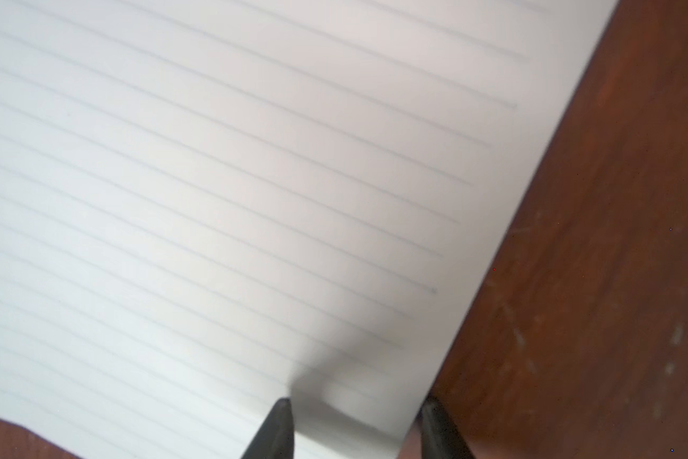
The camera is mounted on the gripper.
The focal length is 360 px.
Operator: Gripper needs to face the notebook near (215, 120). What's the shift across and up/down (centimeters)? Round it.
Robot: Shift 4 cm left and 7 cm up.
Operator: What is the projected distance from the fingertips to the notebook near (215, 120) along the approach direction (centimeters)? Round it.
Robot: 2 cm more.
